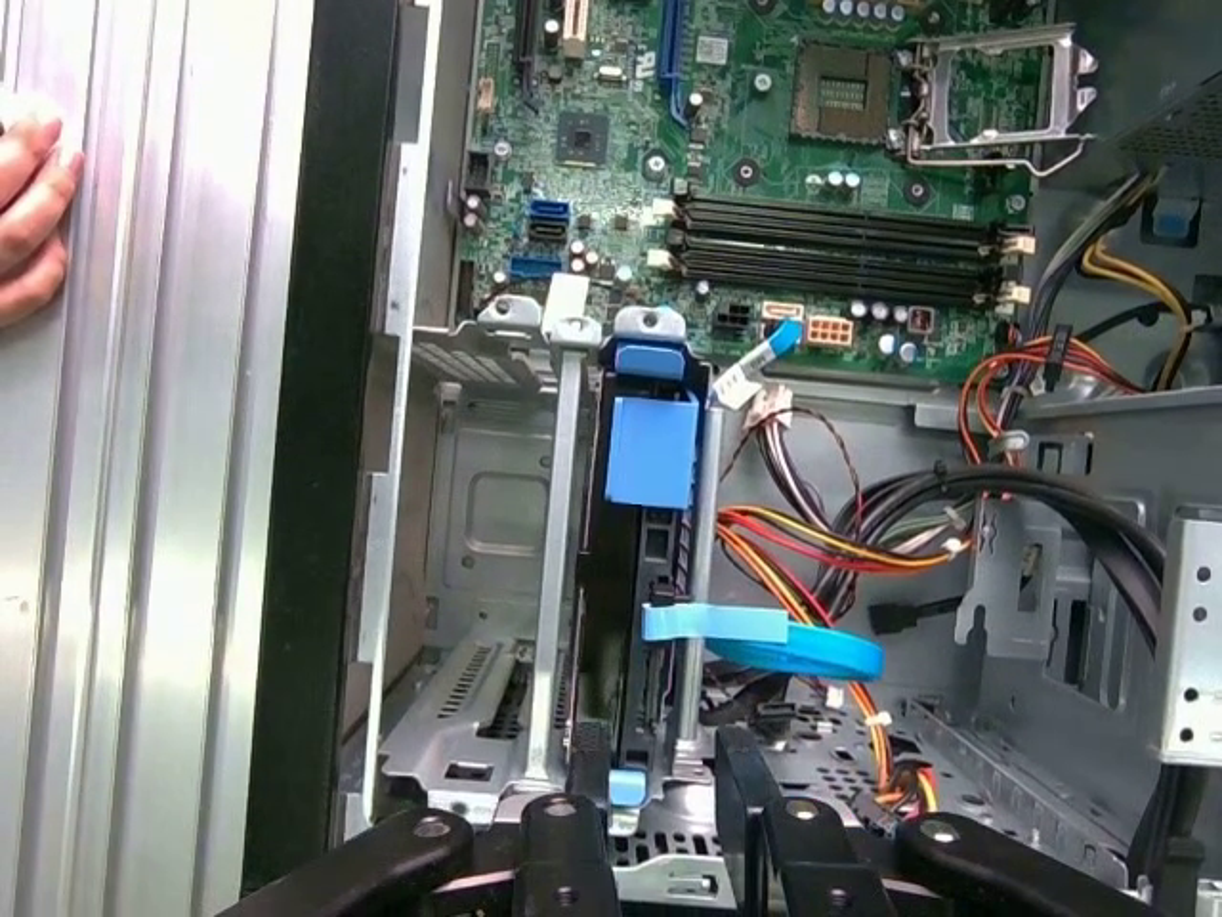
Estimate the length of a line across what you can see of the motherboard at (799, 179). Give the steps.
Physical size ≈ 24.1 cm
Edge pixels: (468, 158), (1028, 195)
Size in pixels = √((1028 - 468)² + (195 - 158)²) = 561 px
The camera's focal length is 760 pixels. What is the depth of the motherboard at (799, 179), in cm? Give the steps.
Depth = focal length · physical size / size in pixels = 760 · 24.1 / 561 = 32.6 cm
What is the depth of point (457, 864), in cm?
10.0
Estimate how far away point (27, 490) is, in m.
0.337
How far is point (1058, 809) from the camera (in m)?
0.230
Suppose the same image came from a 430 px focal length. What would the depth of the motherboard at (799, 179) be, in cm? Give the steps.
Depth = focal length · physical size / size in pixels = 430 · 24.1 / 561 = 18.5 cm
